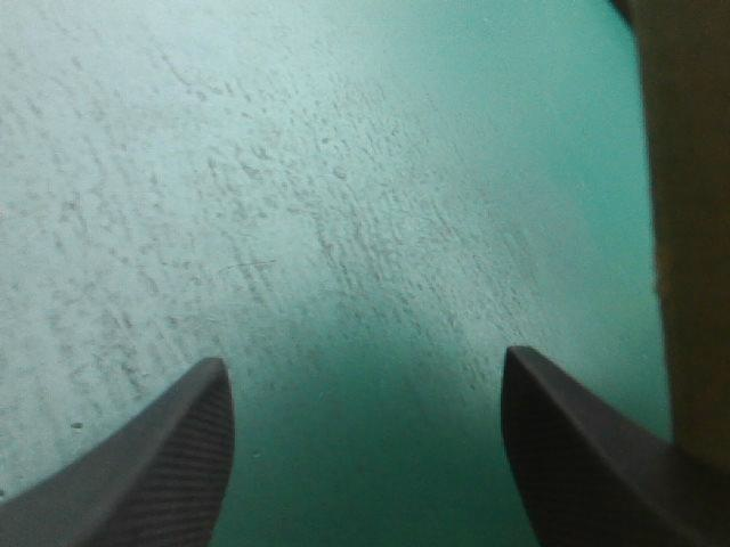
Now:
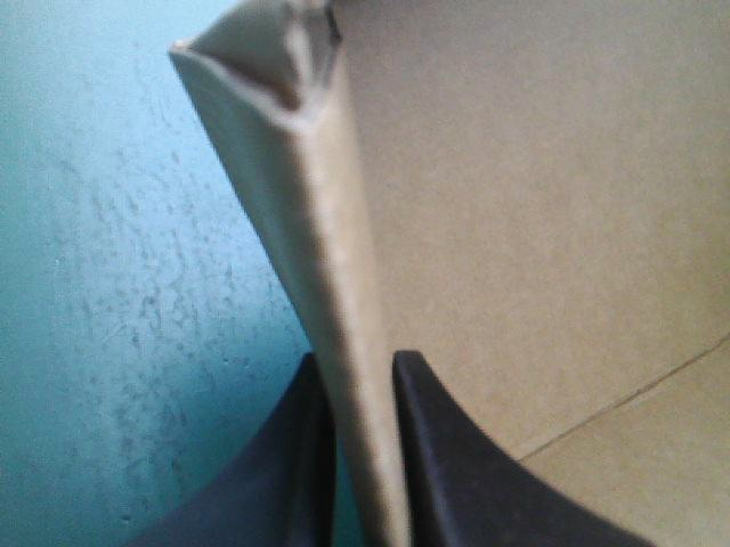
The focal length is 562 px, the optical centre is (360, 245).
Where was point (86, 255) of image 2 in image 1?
out of view
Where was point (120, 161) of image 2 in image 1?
[19, 57]
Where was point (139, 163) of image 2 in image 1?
[43, 61]
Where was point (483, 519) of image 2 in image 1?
on the gripper
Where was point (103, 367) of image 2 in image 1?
[30, 271]
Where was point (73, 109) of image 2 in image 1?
out of view
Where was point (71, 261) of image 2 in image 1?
out of view
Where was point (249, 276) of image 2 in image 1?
[184, 183]
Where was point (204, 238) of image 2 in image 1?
[129, 143]
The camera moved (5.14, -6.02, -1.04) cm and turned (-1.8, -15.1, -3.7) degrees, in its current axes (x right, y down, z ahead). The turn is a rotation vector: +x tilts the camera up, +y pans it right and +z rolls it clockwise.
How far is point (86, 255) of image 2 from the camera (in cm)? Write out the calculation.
Same point in image 1: out of view, so can't triangulate
Depth ≈ 28.3 cm
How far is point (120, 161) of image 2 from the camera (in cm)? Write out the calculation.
Same point in image 1: (19, 57)
Lens distortion: small
Corrected for the turn = (19, 57) rotated by (1.8, 15.1, 3.7) degrees = (206, 44)
Parallax in y = 44 - 161 = -117 px
Pixels from centre = 44 - 245 = -201 px
Depth = (focal length * move down - pixels from centre * move ahead) / parallax = (562 * (-6.02) - (-201) * (-1.04)) / (-117) = (-3383.24 - 209.04) / (-117) = -3592.28 / (-117) = 30.7 cm
